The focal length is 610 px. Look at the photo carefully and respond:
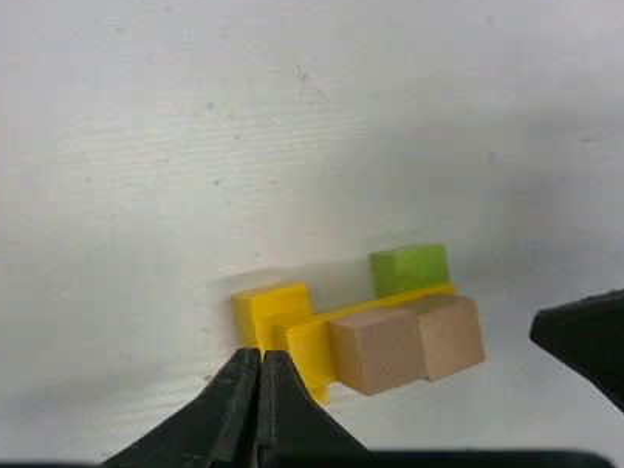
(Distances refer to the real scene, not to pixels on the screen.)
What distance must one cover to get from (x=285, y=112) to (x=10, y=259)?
0.126 meters

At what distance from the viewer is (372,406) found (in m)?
0.276

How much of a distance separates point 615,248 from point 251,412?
30.0cm

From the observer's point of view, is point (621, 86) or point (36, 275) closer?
point (36, 275)

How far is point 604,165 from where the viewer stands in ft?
1.098

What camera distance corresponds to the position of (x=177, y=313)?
242 mm

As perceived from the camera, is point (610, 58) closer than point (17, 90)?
No

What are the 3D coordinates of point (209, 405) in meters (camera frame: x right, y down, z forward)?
(-0.018, 0.029, 0.101)

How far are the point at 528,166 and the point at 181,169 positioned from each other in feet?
0.572

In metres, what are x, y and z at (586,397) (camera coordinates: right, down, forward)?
(0.151, 0.090, 0.330)

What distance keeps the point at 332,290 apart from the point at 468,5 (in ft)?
0.499

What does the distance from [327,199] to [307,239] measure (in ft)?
0.066

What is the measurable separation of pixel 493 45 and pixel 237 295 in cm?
17.6

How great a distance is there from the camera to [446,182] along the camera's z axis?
29.2cm

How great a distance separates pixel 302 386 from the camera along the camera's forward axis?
113 millimetres

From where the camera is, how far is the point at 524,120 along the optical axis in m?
0.310

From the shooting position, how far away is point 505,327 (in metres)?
0.310

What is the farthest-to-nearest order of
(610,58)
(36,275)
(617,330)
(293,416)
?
(610,58)
(36,275)
(617,330)
(293,416)

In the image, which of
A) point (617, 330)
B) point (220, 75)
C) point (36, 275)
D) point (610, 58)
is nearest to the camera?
point (617, 330)

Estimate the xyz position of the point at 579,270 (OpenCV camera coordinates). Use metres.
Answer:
(0.145, 0.020, 0.331)

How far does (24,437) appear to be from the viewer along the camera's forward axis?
0.714ft

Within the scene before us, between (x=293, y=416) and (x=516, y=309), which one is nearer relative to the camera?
(x=293, y=416)

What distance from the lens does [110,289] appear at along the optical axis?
9.16 inches
